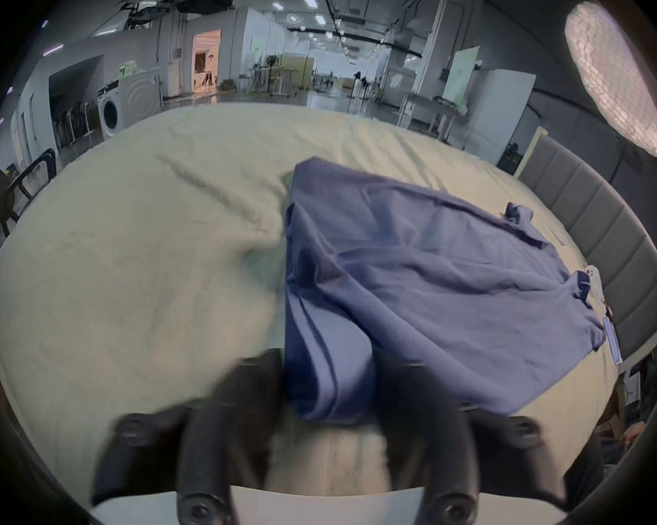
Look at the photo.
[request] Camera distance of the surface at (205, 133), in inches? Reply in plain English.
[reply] Relative to the camera, the surface at (205, 133) sits at a depth of 14.4 in.
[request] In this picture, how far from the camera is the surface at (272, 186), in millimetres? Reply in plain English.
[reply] The distance from the camera to the surface at (272, 186) is 243 mm.
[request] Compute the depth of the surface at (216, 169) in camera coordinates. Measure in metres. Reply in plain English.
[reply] The distance from the camera to the surface at (216, 169) is 0.257 m.
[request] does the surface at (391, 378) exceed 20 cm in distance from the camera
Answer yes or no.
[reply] no
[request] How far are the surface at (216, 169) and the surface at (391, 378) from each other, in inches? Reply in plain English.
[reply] The estimated distance from the surface at (391, 378) to the surface at (216, 169) is 12.6 in.
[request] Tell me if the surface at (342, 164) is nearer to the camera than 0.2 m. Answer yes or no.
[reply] no
